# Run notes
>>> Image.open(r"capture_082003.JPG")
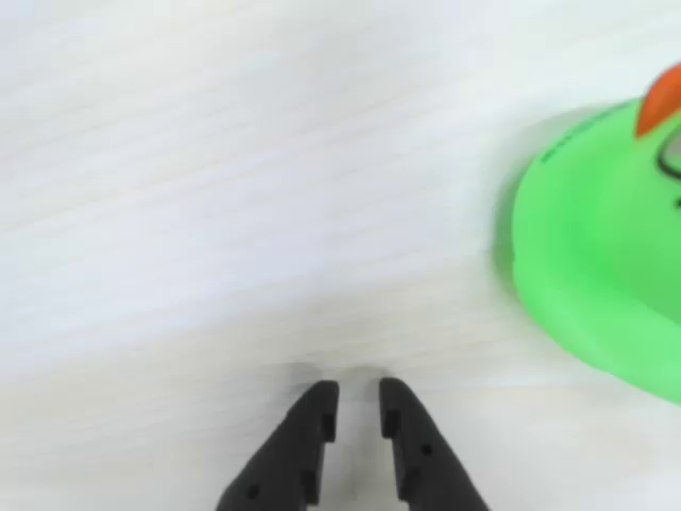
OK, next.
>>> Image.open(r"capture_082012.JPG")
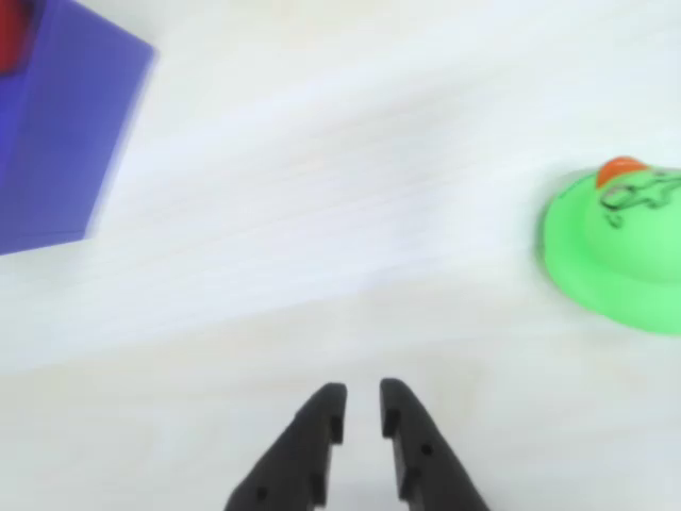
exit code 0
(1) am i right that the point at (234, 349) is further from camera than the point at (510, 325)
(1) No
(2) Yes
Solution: (2) Yes
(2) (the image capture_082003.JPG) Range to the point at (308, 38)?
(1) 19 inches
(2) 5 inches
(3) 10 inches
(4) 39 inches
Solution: (2) 5 inches
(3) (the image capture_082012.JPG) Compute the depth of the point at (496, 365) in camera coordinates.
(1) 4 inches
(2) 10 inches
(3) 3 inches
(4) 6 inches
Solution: (4) 6 inches
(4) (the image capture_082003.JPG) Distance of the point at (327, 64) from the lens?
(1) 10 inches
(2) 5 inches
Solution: (2) 5 inches
